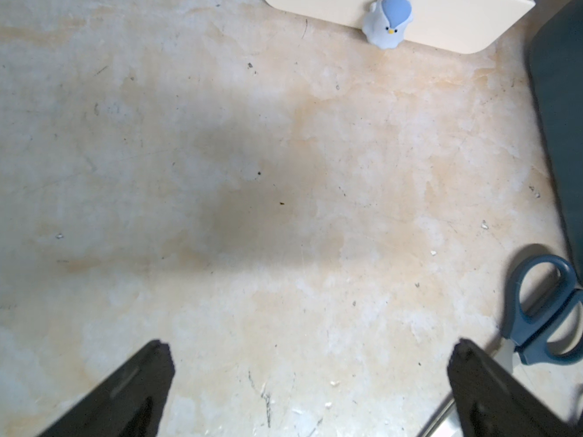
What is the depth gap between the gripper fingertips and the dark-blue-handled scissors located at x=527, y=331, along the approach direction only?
6.8 cm
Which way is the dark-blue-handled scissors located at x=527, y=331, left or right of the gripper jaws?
right
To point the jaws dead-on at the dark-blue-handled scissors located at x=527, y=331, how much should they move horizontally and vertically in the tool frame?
right: 13.6 cm; down: 7.6 cm
